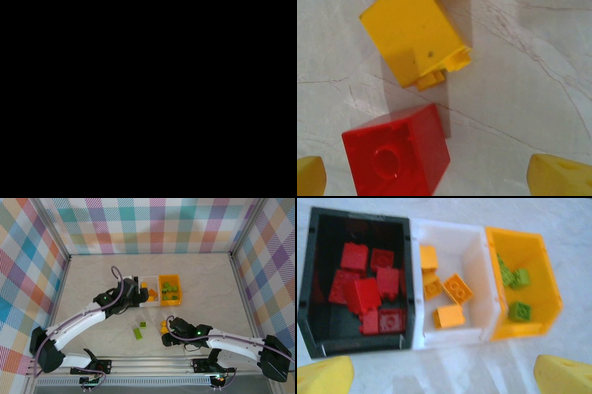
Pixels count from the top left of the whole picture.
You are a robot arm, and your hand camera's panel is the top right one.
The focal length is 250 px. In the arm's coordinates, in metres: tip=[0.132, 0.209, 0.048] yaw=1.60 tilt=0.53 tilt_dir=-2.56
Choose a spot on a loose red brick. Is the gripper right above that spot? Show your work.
Loose red brick: at (396, 153)
Spot straight below the gripper: (426, 166)
Gap right in the image ~ -0.012 m
Gap up in the image ~ 0.004 m
Image right, in the arm's axes = (cos(yaw), sin(yaw)) = (cos(1.60), sin(1.60)) = (-0.029, 1.000)
Image up, in the arm's axes = (-sin(yaw), cos(yaw)) = (-1.000, -0.029)
Move = gap right * image right + gap up * image up = -0.012 * (-0.029, 1.000) + 0.004 * (-1.000, -0.029) = (-0.004, -0.012) m
Target = tip + move = (0.132, 0.209) + (-0.004, -0.012) = (0.128, 0.197) m
Distance to move = sqrt((-0.004)**2 + (-0.012)**2) = 0.013 m
Lined up (within 0.02 m)? 0.013 < 0.02, so yes
